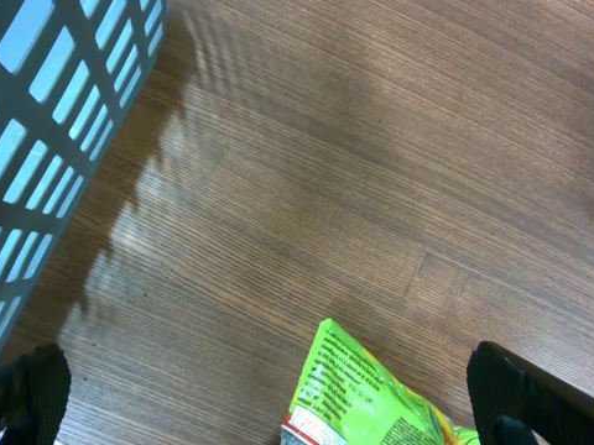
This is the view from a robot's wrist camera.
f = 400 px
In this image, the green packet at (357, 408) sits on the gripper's right.
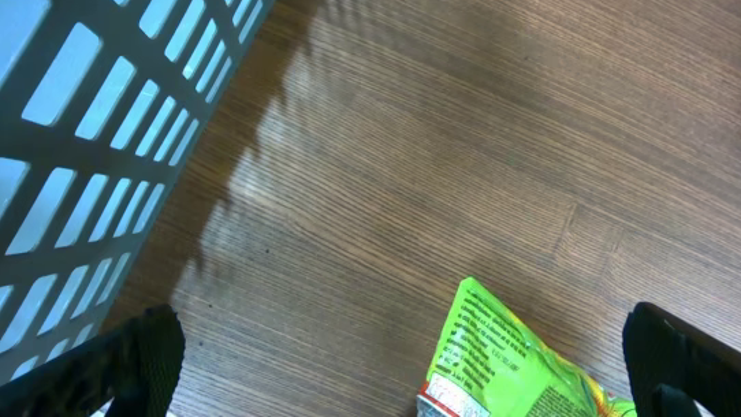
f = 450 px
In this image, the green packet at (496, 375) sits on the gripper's right.
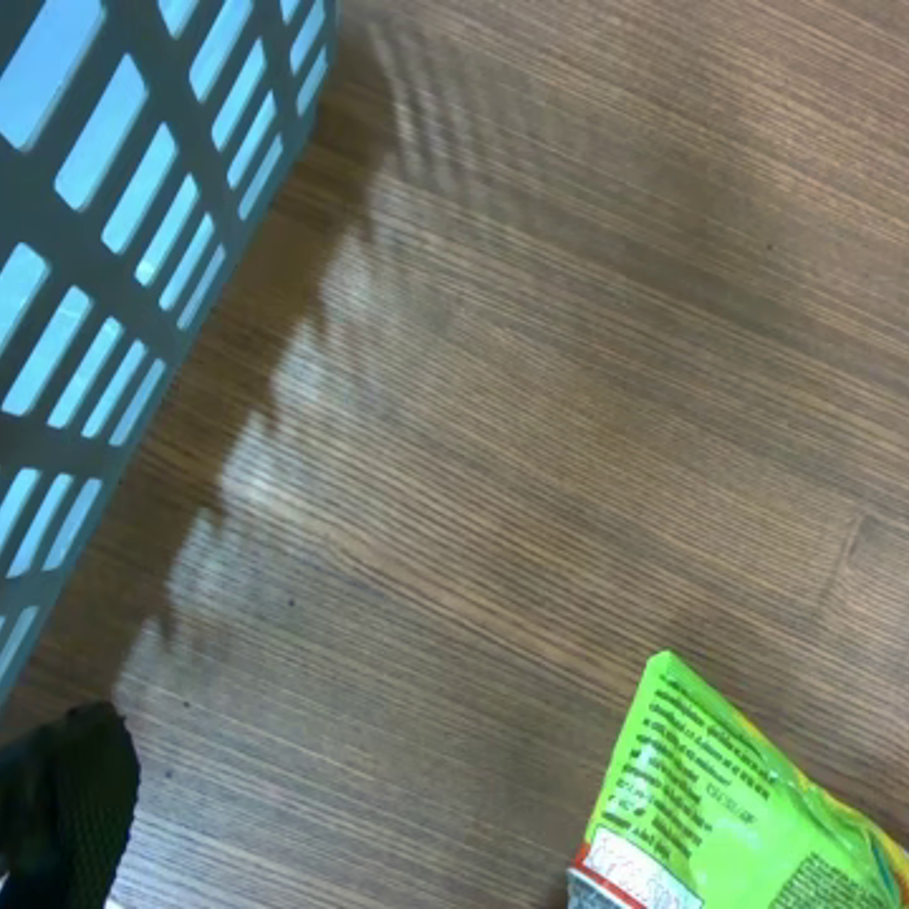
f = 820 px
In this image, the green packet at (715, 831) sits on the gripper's right.
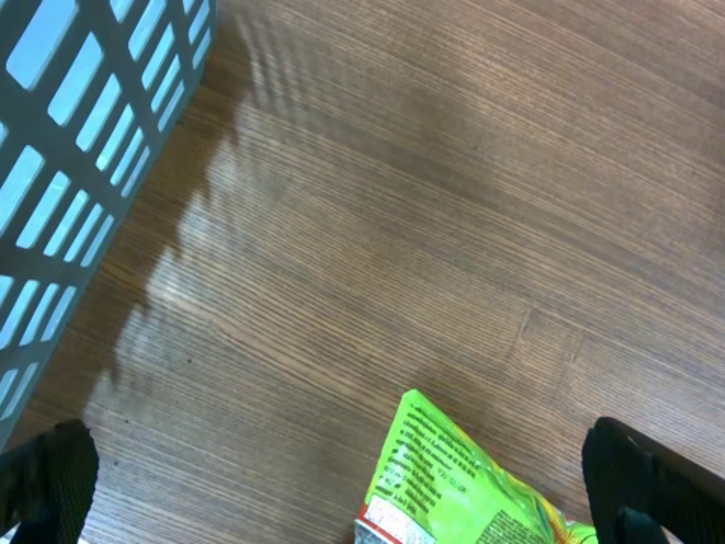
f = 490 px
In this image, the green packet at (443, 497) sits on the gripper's right.
